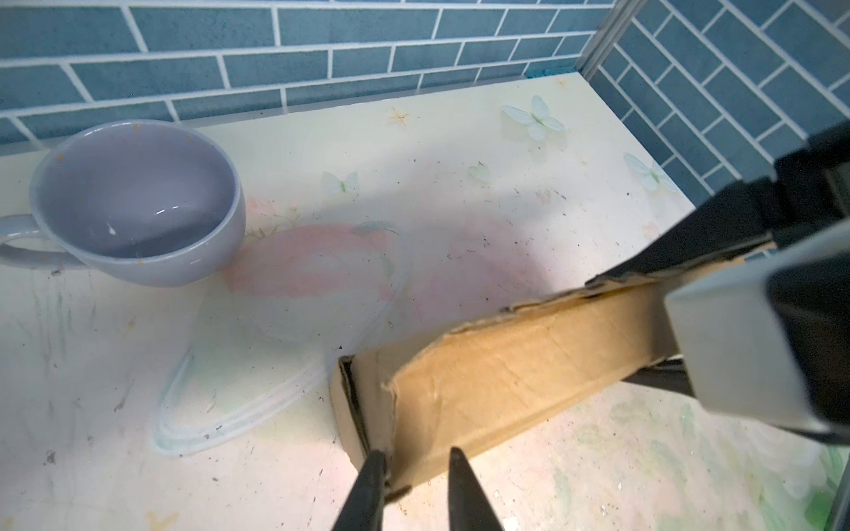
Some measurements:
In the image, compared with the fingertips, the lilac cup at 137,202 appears higher.
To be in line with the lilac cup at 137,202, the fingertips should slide 0.238 m to the left.
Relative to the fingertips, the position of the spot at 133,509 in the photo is lower.
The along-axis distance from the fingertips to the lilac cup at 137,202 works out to 0.207 m.
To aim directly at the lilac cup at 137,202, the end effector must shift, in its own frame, up.
